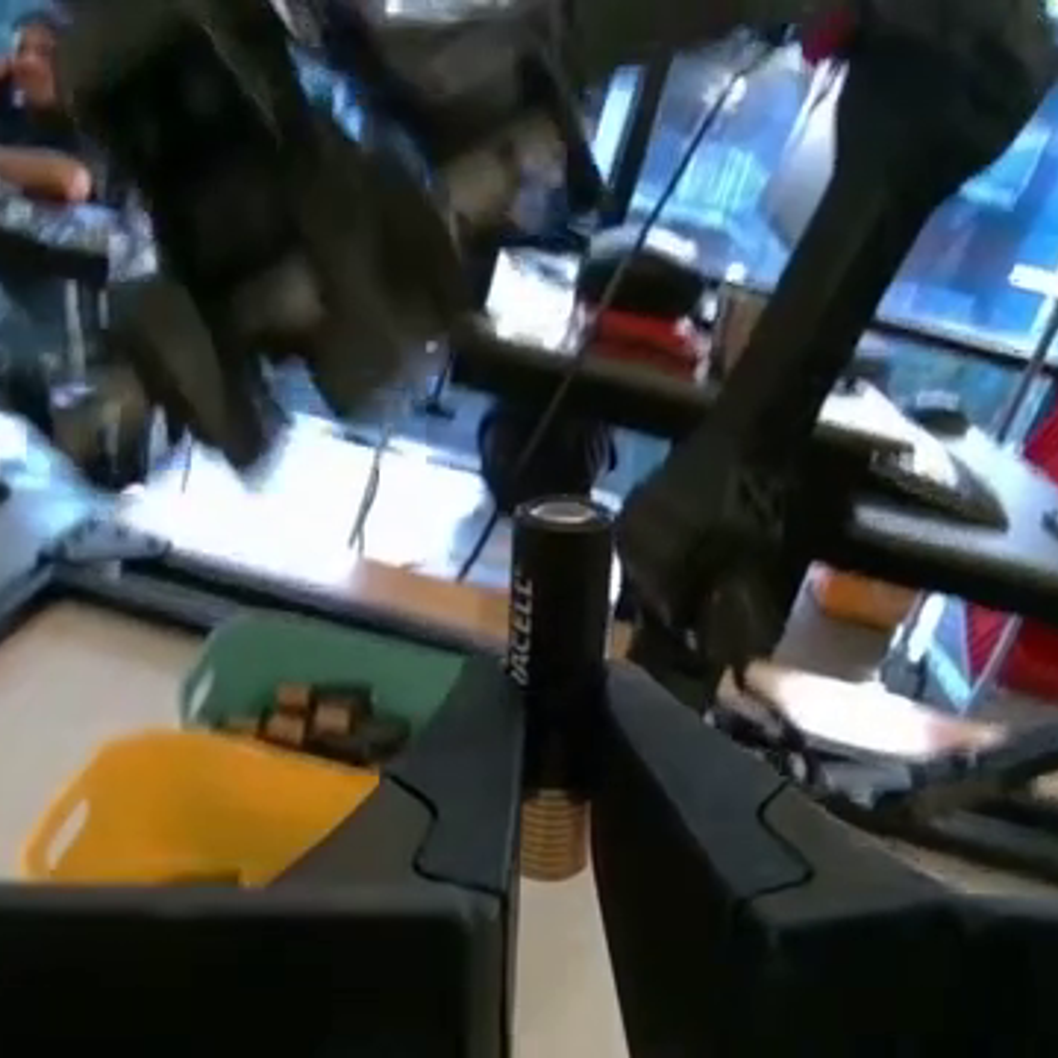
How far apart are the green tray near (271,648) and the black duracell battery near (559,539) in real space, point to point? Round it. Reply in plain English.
~16 inches
